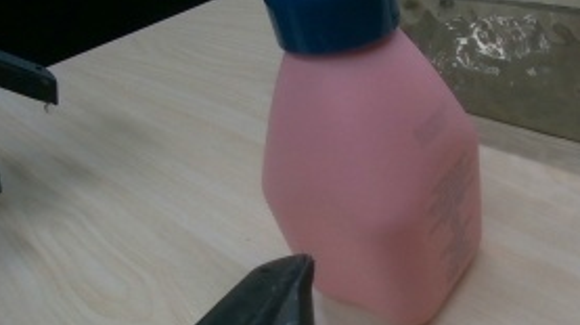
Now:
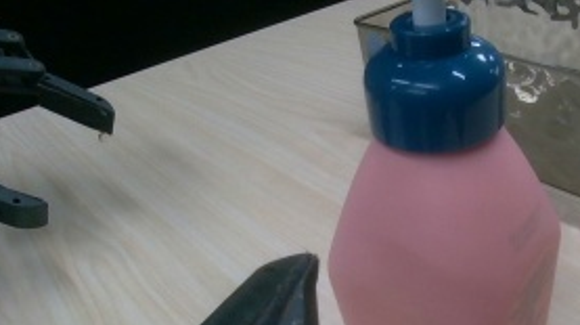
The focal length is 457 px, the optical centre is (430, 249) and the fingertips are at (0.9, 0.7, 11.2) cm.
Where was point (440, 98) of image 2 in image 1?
out of view
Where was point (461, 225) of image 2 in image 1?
[368, 121]
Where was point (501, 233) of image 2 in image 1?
[407, 128]
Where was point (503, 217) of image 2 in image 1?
[407, 112]
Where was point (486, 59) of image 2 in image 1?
out of view
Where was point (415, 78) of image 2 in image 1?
out of view
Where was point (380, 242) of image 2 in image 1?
[299, 147]
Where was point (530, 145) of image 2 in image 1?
[461, 77]
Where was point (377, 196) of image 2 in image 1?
[292, 104]
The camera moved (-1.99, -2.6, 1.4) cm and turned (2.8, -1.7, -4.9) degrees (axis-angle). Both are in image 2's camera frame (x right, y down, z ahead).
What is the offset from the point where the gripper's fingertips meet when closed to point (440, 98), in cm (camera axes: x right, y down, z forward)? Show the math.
Match in image 1: out of view, so can't triangulate
Estimated depth ≈ 10.9 cm
Right of the camera = (x − centre x) × depth ÷ focal length = (440 − 430) × 10.9 ÷ 457 = 0.2 cm
Down from the camera = (y − centre y) × depth ÷ focal length = (98 − 249) × 10.9 ÷ 457 = -3.6 cm
From the fingertips = (right, down, depth) − fingertips = (0.2, -3.6, 10.9) − (0.9, 0.7, 11.2) = (-0.7, -4.3, -0.3) cm
Is that point where the fingertips would close? no
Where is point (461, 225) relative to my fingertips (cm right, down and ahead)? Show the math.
Match in image 1: (368, 121)
Lens distortion: small
Without the rotation = (368, 121) rotated by (-2.8, 1.7, 4.9) degrees = (392, 141)
Shift in y = 141 − 225 = -84 px
Pixels from centre = 141 − 249 = -108 px
Depth = (focal length × move down − pixels from centre × move ahead) ÷ shift = (457 × (-2.6) − (-108) × 1.4) ÷ (-84) = (-1188.2 − (-151.2)) ÷ (-84) = -1037 ÷ (-84) = 12.3 cm
Right of the camera = (x − centre x) × depth ÷ focal length = (461 − 430) × 12.3 ÷ 457 = 0.8 cm
Down from the camera = (y − centre y) × depth ÷ focal length = (225 − 249) × 12.3 ÷ 457 = -0.6 cm
From the fingertips = (right, down, depth) − fingertips = (0.8, -0.6, 12.3) − (0.9, 0.7, 11.2) = (-0.1, -1.3, 1.1) cm
Is that point where the fingertips would close? no
